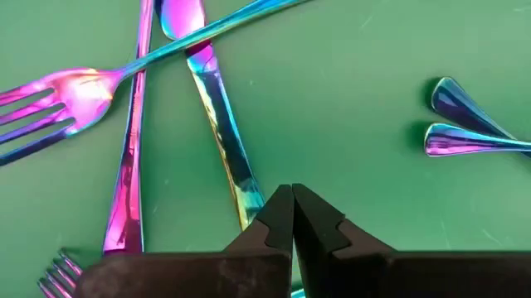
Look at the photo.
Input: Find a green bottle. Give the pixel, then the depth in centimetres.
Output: I can't tell, because I don't see any green bottle.
